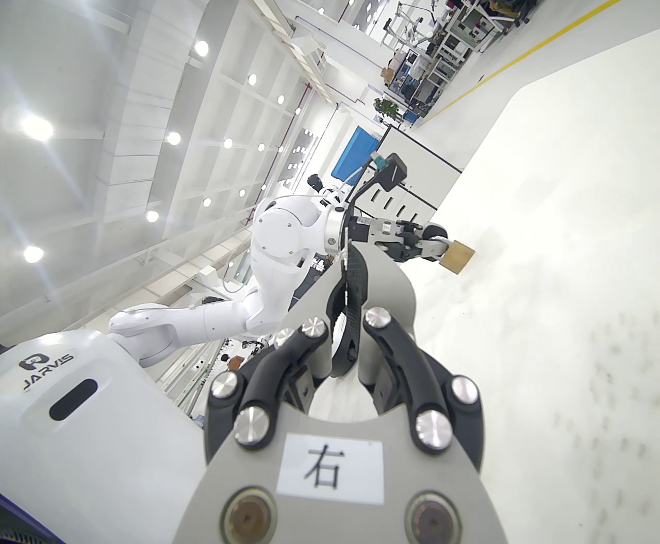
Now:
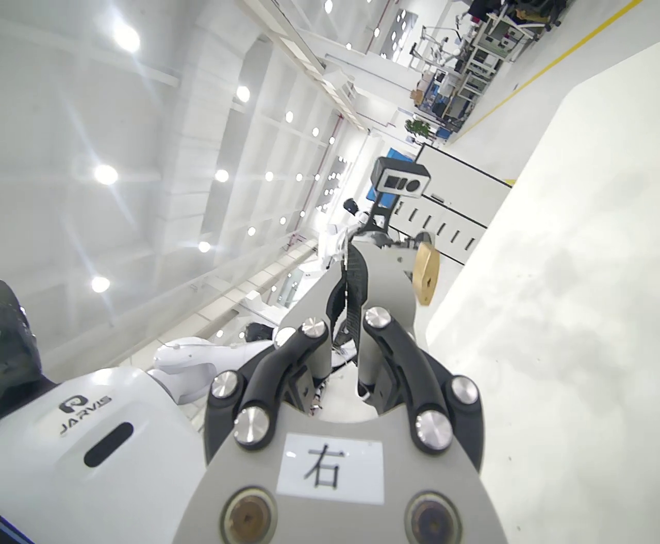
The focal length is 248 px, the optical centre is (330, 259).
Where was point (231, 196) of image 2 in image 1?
[184, 161]
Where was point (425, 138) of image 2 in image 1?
[393, 119]
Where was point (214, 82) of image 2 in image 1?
[169, 32]
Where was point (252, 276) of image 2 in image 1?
[207, 250]
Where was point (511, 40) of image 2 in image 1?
[482, 31]
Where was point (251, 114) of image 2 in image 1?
[210, 72]
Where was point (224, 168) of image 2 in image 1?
[176, 130]
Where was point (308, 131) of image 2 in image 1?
[272, 98]
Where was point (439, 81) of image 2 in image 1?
[410, 62]
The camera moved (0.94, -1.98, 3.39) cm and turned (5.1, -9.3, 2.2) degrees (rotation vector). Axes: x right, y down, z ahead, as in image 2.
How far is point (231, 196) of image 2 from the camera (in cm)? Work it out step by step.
Same point in image 1: (184, 161)
Lens distortion: small
Corrected for the turn = (184, 161) rotated by (-5.1, 9.3, -2.2) degrees = (234, 196)
Disparity in x = 234 - 231 = 3 px, too small to triangulate
Depth ~ 441.9 cm
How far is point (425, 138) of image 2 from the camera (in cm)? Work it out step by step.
Same point in image 1: (393, 119)
Lens distortion: small
Corrected for the turn = (393, 119) rotated by (-5.1, 9.3, -2.2) degrees = (429, 137)
Disparity in x = 429 - 425 = 4 px, too small to triangulate
Depth ~ 603.0 cm
